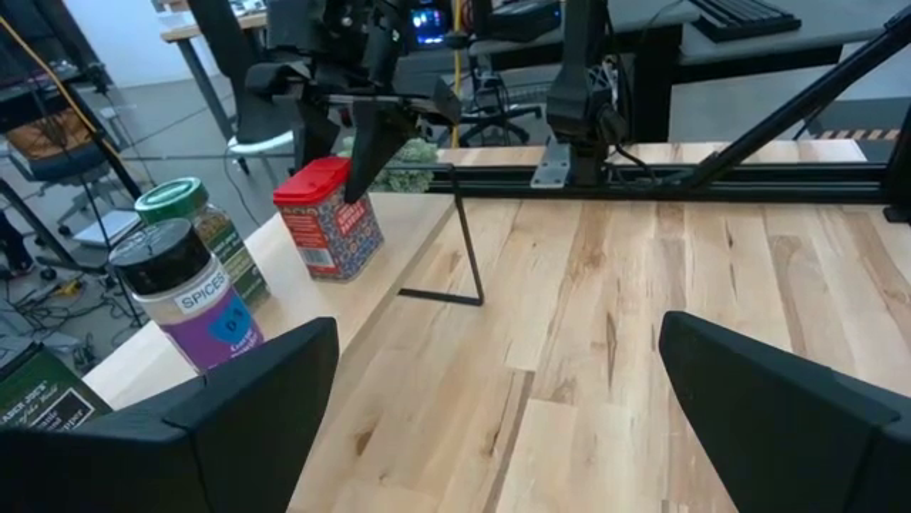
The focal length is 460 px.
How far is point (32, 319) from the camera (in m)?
2.260
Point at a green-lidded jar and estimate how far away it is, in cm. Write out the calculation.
Pixel: (178, 198)
Endpoints: (157, 187), (261, 275)
Size in the image = √((261 - 157)² + (275 - 187)²) = 136 px
Physical size ≈ 9.5 cm
Distance from the camera = focal length × physical size / size in the image = 460 × 9.5 / 136 = 32.1 cm
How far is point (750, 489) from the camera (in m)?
0.078
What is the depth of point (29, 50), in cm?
201.0
